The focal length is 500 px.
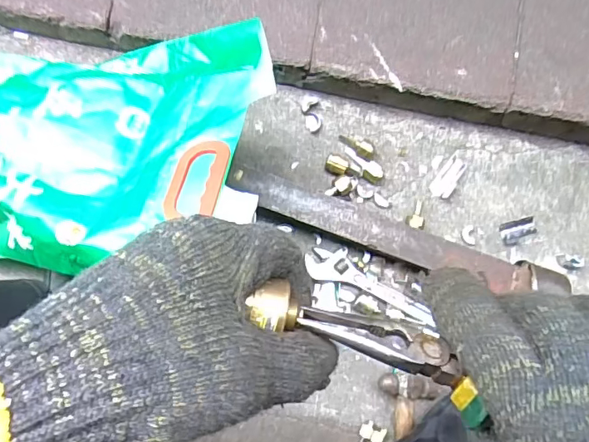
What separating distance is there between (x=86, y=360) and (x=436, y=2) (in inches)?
31.60

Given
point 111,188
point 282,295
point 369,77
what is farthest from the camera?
point 369,77

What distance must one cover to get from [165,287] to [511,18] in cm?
81.6

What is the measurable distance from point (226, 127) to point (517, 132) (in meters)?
0.53

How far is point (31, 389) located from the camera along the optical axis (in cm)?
15.1

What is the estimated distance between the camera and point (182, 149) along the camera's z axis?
52.1cm

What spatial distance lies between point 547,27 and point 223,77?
1.822ft

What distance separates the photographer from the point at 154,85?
1.995 feet

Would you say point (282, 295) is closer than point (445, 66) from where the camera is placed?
Yes

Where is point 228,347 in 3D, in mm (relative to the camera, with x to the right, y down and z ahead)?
(-23, 43, 170)

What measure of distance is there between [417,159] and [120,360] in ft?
2.34

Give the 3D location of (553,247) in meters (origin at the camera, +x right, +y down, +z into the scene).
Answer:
(0.411, 0.042, 0.808)

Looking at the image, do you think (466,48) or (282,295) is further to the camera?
(466,48)

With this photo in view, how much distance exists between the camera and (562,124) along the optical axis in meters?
0.79

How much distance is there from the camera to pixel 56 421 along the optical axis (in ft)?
0.49

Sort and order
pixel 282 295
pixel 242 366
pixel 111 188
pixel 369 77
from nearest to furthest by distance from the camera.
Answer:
pixel 242 366 → pixel 282 295 → pixel 111 188 → pixel 369 77

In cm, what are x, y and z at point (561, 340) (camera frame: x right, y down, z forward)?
(9.9, 4.4, 18.9)

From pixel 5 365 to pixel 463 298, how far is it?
17.2cm

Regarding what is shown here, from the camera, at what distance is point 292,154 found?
790 millimetres

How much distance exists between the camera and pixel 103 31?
75.6 centimetres

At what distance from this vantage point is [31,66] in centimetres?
62.5

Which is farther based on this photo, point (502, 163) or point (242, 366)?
point (502, 163)

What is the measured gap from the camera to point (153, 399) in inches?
6.19
